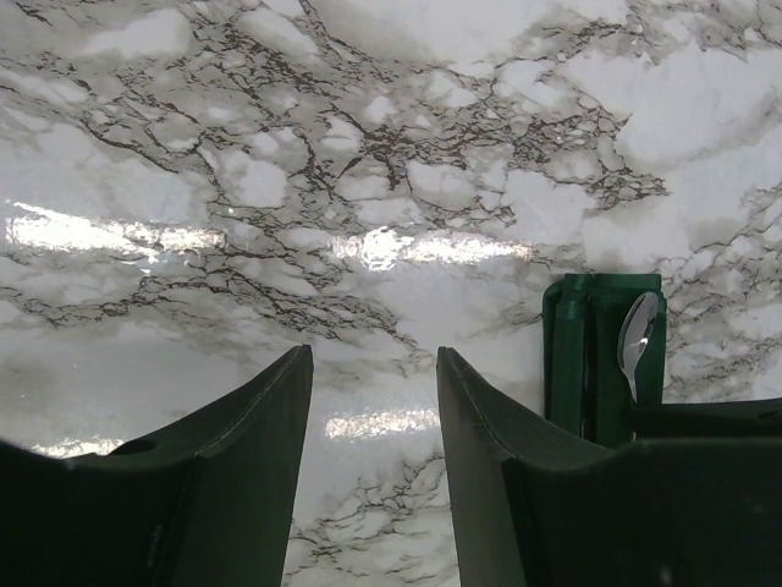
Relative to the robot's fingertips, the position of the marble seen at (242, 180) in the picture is higher.
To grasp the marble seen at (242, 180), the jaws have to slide left.
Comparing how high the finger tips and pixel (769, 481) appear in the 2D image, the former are higher.
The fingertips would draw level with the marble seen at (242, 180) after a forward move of 0.09 m.
